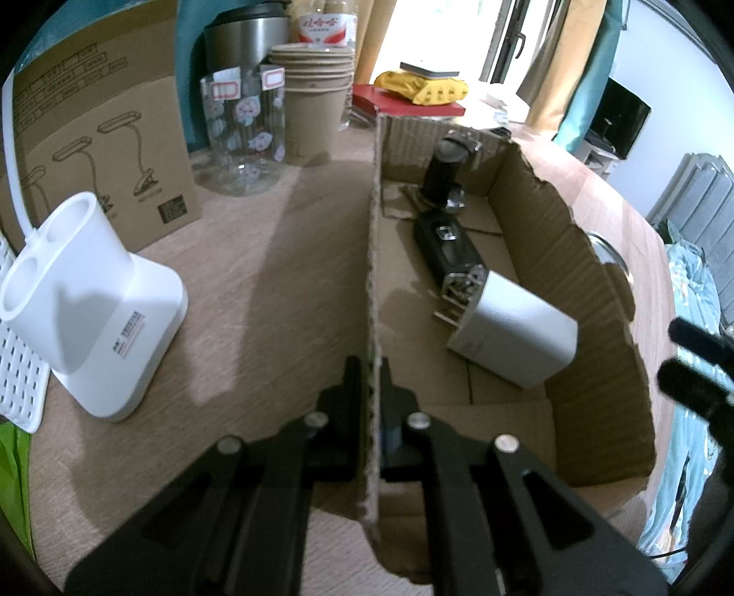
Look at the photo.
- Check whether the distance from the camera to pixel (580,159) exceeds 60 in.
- nope
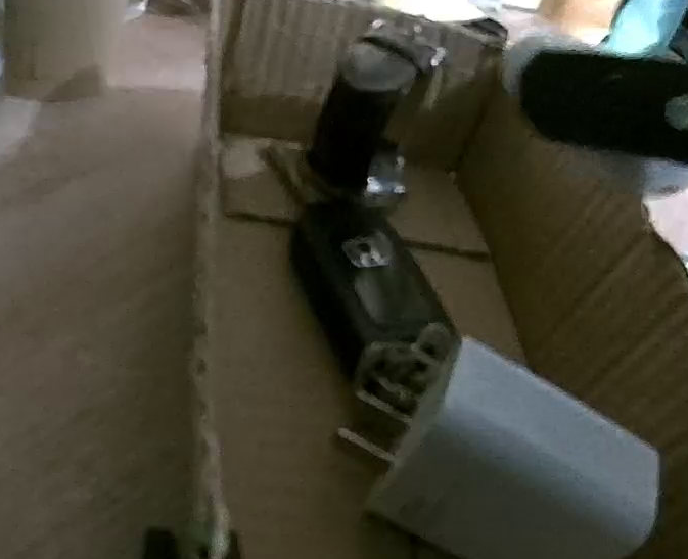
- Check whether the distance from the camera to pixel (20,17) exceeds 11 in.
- nope
